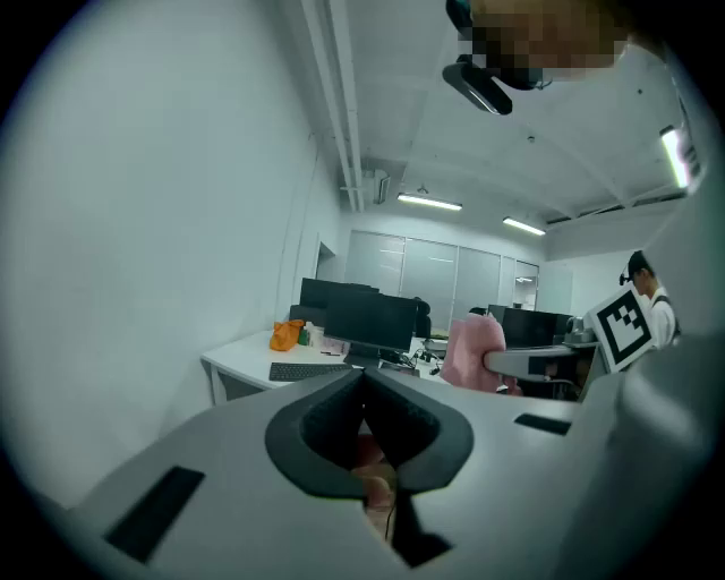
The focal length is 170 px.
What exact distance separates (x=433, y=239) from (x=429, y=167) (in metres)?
1.53

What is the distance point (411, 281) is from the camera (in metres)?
3.61

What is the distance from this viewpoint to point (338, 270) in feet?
12.01

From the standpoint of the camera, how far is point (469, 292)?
353.7 cm

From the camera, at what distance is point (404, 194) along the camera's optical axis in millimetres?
2752

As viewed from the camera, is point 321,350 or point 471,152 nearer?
point 321,350

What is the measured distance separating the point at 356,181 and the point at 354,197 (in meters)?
0.63

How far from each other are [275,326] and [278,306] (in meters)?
0.55

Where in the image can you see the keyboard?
(308, 370)

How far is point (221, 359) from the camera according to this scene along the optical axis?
0.69 m

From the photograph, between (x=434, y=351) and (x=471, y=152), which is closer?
(x=434, y=351)

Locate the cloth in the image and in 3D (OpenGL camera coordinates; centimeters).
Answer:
(475, 349), at (14.1, -7.7, -18.2)

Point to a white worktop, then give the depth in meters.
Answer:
(232, 360), 0.711 meters

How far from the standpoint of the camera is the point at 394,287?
3628 mm

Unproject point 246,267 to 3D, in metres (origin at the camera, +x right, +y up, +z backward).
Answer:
(-0.766, 0.128, -1.018)

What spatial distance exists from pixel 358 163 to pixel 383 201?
1598mm

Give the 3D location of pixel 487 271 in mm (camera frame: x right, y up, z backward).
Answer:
(3003, 374, -3527)

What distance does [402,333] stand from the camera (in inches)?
38.65

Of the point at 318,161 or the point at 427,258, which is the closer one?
the point at 318,161

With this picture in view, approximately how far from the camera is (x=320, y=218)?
232.3 cm
